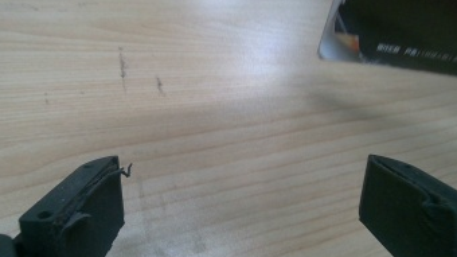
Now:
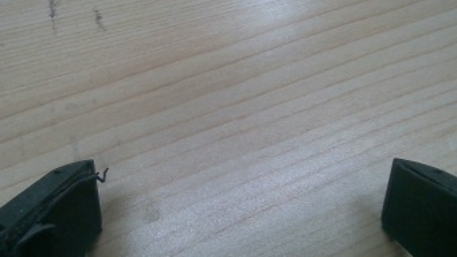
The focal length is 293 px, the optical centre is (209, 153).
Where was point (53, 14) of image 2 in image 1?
[123, 74]
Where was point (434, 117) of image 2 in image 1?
hidden
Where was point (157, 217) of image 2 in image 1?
[202, 248]
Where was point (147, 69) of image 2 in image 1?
[196, 132]
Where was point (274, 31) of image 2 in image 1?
[290, 118]
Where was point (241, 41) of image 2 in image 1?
[266, 122]
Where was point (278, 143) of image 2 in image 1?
[291, 204]
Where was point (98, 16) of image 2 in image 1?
[159, 83]
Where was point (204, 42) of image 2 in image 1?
[240, 118]
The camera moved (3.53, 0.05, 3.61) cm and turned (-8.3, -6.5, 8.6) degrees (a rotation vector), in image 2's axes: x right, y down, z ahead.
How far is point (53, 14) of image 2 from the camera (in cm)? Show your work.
In image 1: (123, 74)
Lens distortion: small
With the camera's turn undone = (123, 74) rotated by (8.3, 6.5, -8.6) degrees = (141, 41)
Disparity in x = 141 − 53 = 88 px
Pixels from centre = 141 − 209 = -68 px
Depth = (focal length × move right − pixels from centre × move ahead) ÷ disparity = (293 × 3.53 − (-68) × 3.61) ÷ 88 = (1034.29 − (-245.48)) ÷ 88 = 1279.77 ÷ 88 = 14.5 cm
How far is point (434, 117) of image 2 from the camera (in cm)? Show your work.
In image 1: hidden, so can't triangulate
Estimated depth ≈ 12.1 cm
